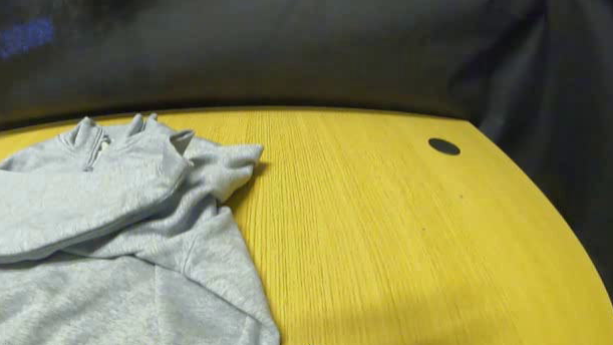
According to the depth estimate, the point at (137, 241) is 10.1 inches from the camera.
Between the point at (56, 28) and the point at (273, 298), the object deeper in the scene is the point at (56, 28).
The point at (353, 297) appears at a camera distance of 9.7 inches.
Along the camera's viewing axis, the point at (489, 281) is 10.7 inches out.
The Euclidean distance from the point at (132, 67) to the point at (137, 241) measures 16.4 inches.
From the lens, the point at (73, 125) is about 20.8 inches away.
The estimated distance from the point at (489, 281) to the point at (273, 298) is 8.6 inches.
